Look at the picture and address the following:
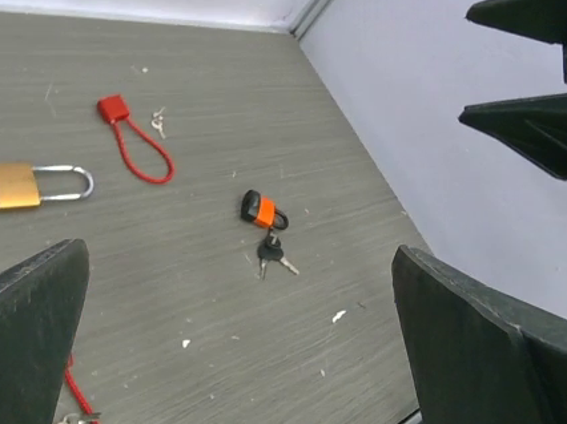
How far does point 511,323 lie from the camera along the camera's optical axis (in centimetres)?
9.0

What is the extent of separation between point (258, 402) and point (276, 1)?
0.748m

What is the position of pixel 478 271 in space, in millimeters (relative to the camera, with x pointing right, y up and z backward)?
(338, -104, -937)

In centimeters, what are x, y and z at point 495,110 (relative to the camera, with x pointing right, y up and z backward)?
(13.1, 6.3, -33.0)

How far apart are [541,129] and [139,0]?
691 millimetres

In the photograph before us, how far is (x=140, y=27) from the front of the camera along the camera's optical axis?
816 mm

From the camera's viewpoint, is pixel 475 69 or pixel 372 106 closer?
pixel 475 69

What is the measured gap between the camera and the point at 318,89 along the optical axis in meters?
1.007

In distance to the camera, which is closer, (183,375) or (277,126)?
(183,375)

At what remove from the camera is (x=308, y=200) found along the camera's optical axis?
0.817m

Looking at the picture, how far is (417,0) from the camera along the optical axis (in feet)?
3.032

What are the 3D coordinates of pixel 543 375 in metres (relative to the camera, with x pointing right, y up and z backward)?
(0.037, -0.023, -0.078)

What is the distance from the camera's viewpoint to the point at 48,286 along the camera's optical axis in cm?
11.5

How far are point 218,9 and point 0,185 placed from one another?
0.566 meters

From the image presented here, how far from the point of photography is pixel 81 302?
14.0 cm

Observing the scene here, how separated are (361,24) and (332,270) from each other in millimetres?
517

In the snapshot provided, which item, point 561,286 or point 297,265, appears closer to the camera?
point 297,265

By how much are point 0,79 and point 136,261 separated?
0.287 metres

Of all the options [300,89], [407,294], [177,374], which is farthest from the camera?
[300,89]

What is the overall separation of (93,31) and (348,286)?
1.748 ft

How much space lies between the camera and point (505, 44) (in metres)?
0.838

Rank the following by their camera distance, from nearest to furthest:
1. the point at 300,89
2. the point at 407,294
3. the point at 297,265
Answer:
1. the point at 407,294
2. the point at 297,265
3. the point at 300,89

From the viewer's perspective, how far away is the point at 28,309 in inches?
4.09
